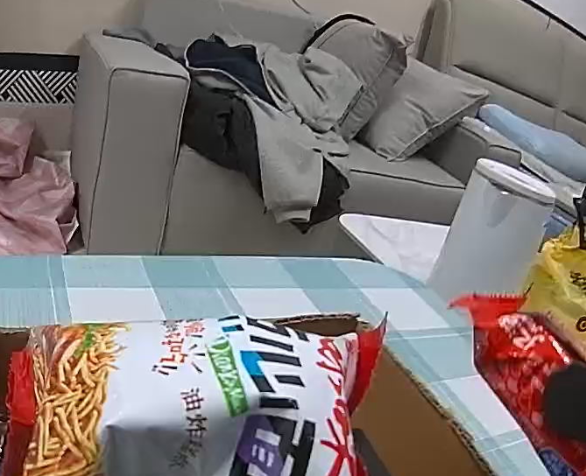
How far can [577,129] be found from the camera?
3.422 m

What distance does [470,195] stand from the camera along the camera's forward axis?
93.5cm

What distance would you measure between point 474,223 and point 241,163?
94.9 centimetres

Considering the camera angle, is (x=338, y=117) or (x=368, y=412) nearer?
(x=368, y=412)

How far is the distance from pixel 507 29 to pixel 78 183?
2.649m

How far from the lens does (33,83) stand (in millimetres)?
2115

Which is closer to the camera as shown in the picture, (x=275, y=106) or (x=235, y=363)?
(x=235, y=363)

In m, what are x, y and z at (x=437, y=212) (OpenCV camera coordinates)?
(0.565, -0.107, 2.049)

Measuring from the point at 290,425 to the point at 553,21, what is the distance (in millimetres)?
3967

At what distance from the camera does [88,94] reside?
1737 mm

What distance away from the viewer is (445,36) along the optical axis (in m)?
2.830

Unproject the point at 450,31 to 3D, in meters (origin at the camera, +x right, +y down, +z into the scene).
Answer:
(0.931, -1.167, 2.816)

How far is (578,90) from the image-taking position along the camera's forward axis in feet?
11.138

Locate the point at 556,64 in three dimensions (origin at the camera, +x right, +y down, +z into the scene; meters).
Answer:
(1.840, -1.192, 3.236)

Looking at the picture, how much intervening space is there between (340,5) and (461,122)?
0.961m

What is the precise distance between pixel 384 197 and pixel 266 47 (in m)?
0.812

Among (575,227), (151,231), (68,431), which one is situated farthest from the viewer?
(151,231)

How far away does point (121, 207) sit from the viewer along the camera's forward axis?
63.20 inches

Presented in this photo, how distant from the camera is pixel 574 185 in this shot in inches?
92.38

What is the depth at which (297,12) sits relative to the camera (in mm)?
2483

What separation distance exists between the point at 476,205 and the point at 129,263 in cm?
61.5

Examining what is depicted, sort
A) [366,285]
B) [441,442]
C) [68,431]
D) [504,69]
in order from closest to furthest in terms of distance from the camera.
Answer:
[68,431] < [441,442] < [366,285] < [504,69]
